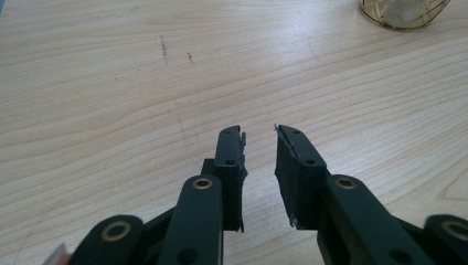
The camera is 5.6 inches above the table.
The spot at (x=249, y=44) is 0.0 inches above the table.
